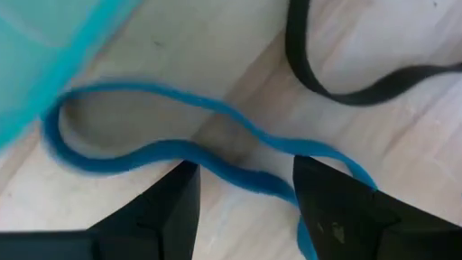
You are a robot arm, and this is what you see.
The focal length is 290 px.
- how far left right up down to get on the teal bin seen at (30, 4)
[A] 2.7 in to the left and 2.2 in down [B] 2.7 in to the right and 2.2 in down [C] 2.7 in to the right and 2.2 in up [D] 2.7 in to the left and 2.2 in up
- D
